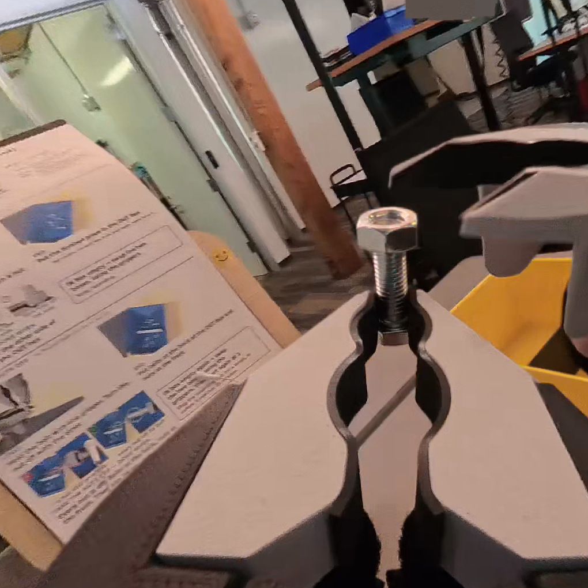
Pick the nearer of the spot at pixel (46, 210) and the spot at pixel (27, 547). Pretty sure it's the spot at pixel (27, 547).
dist the spot at pixel (202, 141) to the spot at pixel (305, 199)? The distance is about 1497 millimeters.
I want to know how far the spot at pixel (142, 174) is from the camera. 5348 millimeters from the camera.
Please report the distance between the lens and the spot at pixel (579, 587). About 50 millimeters from the camera.
what is distance of the spot at pixel (202, 141) to the camera Somewhere near 4371 millimeters.
Check if the spot at pixel (305, 199) is closer to camera than the spot at pixel (15, 217). No.
Please estimate how far the spot at pixel (15, 217) lies from the spot at pixel (27, 547). Around 326 millimeters, point to point.
